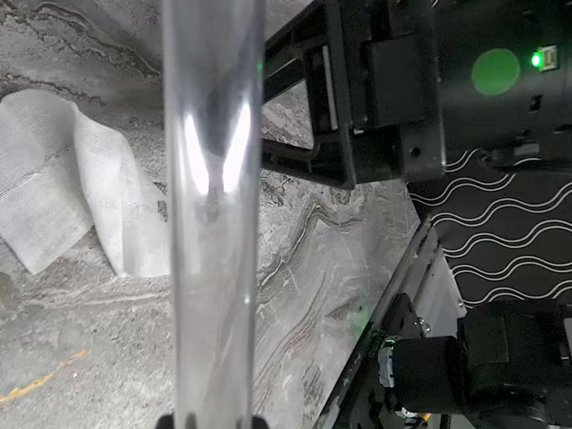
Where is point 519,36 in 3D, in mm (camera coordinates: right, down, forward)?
(88, -64, 175)

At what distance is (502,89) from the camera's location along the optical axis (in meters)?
0.178

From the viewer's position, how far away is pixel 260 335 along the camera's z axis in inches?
11.57

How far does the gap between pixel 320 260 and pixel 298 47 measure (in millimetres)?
230

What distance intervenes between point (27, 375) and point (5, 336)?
0.019m

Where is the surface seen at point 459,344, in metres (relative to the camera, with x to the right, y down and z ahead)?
(0.144, 0.105, 0.379)

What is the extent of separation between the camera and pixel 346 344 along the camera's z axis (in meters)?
0.386

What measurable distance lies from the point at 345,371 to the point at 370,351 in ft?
0.145

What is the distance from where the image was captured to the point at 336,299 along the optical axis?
39.2cm

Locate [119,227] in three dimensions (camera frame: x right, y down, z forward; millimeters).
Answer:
(-97, 7, 219)

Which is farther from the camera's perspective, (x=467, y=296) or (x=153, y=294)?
(x=467, y=296)

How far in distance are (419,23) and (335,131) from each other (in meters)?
0.049

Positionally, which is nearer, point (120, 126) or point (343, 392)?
point (120, 126)

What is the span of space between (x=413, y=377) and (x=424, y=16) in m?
0.307

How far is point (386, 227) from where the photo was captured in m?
0.532

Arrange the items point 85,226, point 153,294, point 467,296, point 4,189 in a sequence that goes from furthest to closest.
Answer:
point 467,296
point 153,294
point 85,226
point 4,189

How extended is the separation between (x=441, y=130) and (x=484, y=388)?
244 mm

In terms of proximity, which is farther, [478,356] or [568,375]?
[478,356]

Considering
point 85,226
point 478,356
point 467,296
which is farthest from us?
point 467,296

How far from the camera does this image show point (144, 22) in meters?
0.274

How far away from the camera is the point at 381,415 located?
14.53 inches

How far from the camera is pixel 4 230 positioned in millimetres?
168

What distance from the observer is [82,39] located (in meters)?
0.228
